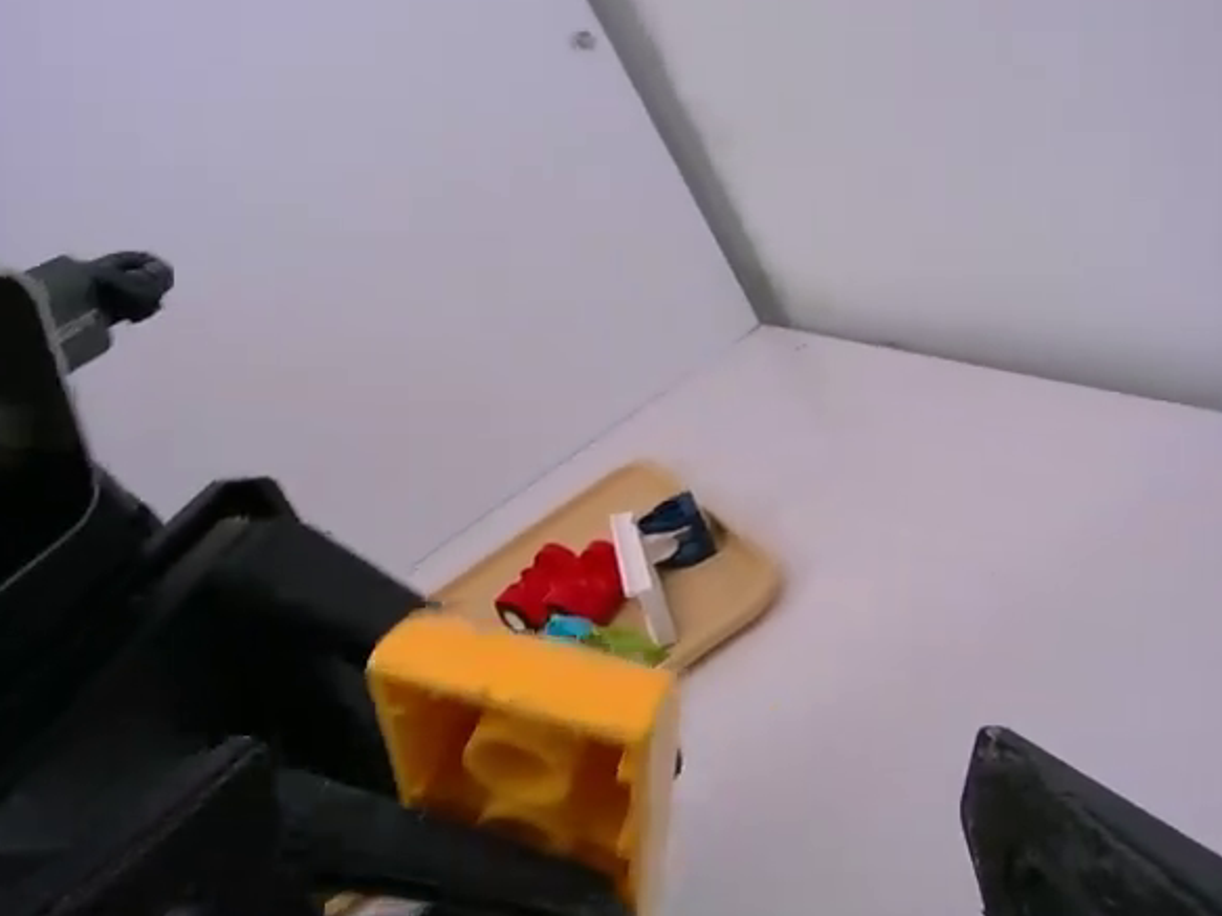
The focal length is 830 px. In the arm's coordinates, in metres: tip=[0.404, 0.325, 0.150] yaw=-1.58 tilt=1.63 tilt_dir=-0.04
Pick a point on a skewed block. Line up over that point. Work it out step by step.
Skewed block: pixel (537, 740)
Going straight down, the gripper lands at: (618, 778)
Offset right in the picture ≈ -0.002 m
Offset up in the picture ≈ -0.006 m (measured parallel to the ground, though from here the point appears above the landing spot)
Picture right, in the arm's axes = (cos(yaw), sin(yaw)) = (cos(-1.58), sin(-1.58)) = (-0.009, -1.000)
Picture up, in the arm's axes = (-sin(yaw), cos(yaw)) = (1.000, -0.009)
Move = offset right × picture right + offset up × picture up = -0.002 × (-0.009, -1.000) + (-0.006) × (1.000, -0.009) = (-0.006, 0.002) m
Goal = tip + move = (0.404, 0.325) + (-0.006, 0.002) = (0.398, 0.327) m
Length of the move = √((-0.006)² + 0.002²) = 0.006 m
Lined up before the move (within 0.02 m)? 0.006 < 0.02, so yes
